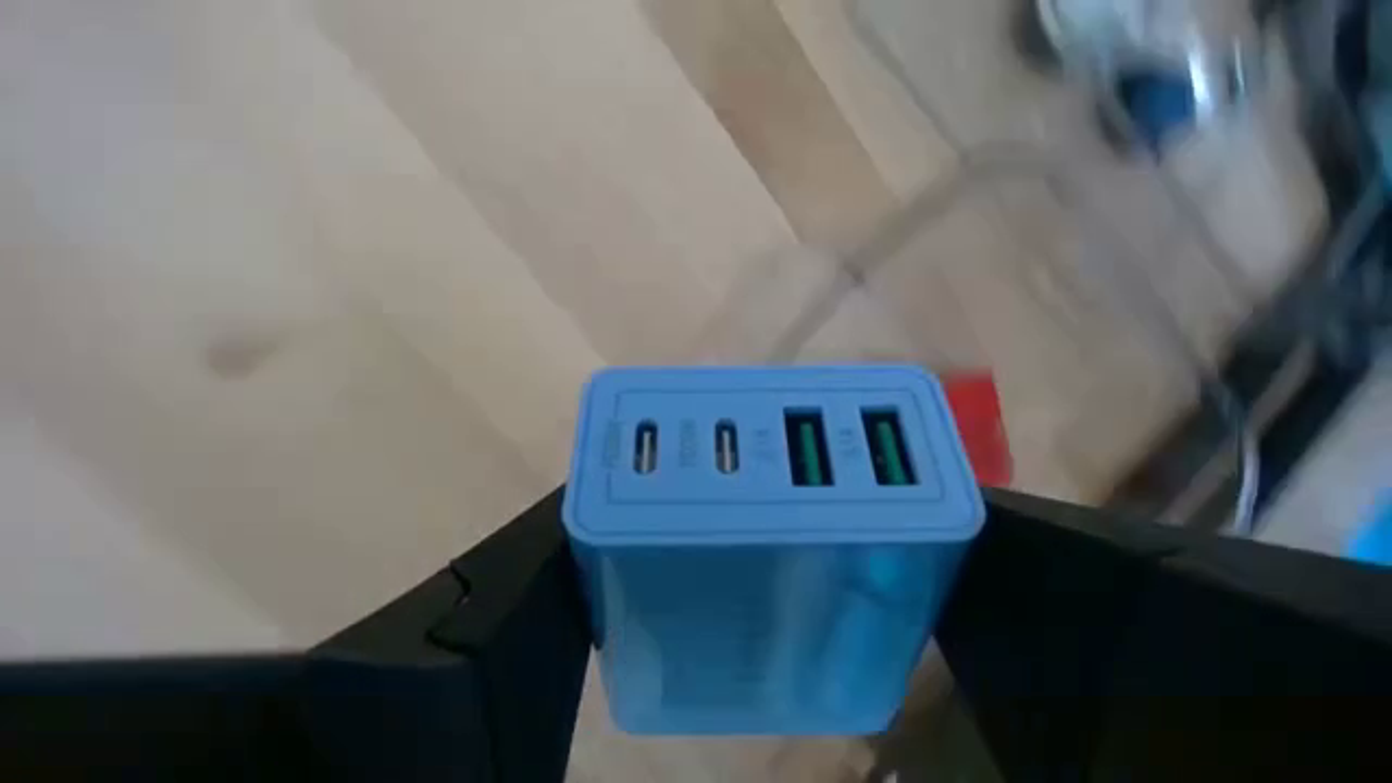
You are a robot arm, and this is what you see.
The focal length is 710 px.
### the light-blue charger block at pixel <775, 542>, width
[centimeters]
approx. 4.2 centimeters

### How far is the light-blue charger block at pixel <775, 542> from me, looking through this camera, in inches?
approx. 2.9 inches

